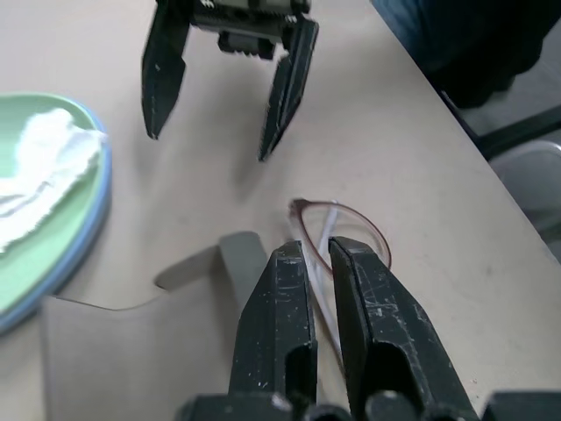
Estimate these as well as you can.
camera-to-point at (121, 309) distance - 19.7 centimeters.
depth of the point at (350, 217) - 20.3 centimeters.
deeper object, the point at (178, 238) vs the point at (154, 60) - The point at (178, 238).
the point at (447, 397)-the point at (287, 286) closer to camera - The point at (447, 397).
